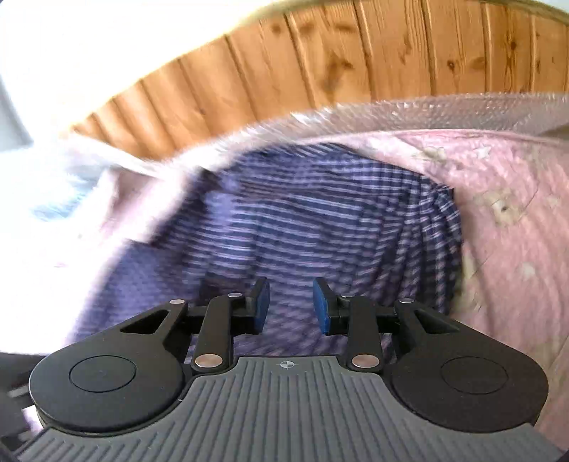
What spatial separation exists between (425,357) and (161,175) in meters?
0.52

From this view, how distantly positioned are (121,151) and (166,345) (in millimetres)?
541

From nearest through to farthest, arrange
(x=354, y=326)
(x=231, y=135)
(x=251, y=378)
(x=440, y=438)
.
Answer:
(x=440, y=438), (x=251, y=378), (x=354, y=326), (x=231, y=135)

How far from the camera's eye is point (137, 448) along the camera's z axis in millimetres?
32

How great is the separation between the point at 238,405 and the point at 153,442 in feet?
0.06

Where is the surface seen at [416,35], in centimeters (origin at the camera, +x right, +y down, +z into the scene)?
(16.7, -28.0, 23.6)

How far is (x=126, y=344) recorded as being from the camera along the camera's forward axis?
2.38 inches

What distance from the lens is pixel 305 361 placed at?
6.3 centimetres

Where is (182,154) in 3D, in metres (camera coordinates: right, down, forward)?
(-0.199, -0.171, 0.442)

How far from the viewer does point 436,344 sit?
2.44 inches

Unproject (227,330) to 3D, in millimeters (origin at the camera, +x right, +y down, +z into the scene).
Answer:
(-19, 25, 75)

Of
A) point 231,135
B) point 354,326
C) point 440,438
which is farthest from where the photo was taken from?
point 231,135

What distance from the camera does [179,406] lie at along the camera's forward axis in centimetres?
4.3

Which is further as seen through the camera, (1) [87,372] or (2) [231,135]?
(2) [231,135]

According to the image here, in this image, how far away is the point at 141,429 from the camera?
0.04m

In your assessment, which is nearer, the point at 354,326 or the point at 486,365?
the point at 486,365

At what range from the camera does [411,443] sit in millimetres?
34

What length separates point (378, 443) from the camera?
0.04 meters

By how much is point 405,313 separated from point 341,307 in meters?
0.03

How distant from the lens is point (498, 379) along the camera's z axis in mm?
44

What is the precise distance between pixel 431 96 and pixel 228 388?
41.0 centimetres

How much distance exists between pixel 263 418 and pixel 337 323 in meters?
0.06

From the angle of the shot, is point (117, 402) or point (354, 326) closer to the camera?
point (117, 402)
